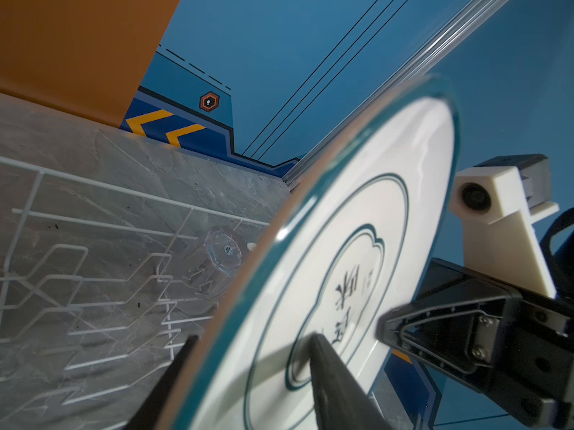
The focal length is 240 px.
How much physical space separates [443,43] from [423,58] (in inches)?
1.97

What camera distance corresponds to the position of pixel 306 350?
0.316 feet

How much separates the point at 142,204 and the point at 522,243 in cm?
42.7

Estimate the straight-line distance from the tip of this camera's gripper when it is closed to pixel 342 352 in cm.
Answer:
5.6

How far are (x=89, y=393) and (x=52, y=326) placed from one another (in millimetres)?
70

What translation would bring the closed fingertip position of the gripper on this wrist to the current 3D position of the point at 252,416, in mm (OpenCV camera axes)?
(1, 13, -15)

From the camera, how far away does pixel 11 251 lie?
0.676 feet

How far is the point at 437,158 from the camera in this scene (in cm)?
12.7

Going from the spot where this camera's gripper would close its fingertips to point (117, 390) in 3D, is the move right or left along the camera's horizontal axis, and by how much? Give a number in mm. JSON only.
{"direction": "left", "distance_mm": 159}

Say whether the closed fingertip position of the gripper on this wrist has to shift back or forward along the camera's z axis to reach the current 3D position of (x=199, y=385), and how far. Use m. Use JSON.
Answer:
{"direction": "back", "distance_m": 0.039}

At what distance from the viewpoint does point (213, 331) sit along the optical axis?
0.187 ft

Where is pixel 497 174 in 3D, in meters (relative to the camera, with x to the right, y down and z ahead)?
(0.129, -0.024, 0.167)

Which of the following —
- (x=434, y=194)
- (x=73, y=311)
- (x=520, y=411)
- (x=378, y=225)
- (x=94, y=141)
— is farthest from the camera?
(x=94, y=141)

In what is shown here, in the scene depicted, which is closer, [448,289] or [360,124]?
[360,124]

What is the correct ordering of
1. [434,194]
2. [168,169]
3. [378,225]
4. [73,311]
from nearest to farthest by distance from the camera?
[378,225]
[434,194]
[73,311]
[168,169]

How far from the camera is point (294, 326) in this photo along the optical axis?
0.08 metres

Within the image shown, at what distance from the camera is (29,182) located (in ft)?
0.83

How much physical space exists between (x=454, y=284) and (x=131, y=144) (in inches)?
19.26

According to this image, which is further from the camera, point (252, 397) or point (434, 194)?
point (434, 194)

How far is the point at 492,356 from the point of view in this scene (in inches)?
6.80

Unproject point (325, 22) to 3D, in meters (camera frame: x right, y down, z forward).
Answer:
(0.073, -0.359, 0.487)

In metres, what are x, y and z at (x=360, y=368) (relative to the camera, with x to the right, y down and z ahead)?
(0.044, 0.089, 0.157)

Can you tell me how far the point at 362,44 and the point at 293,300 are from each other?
0.67 meters

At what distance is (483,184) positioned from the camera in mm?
174

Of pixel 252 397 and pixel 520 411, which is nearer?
pixel 252 397

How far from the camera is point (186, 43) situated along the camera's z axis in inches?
14.89

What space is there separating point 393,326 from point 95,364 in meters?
0.28
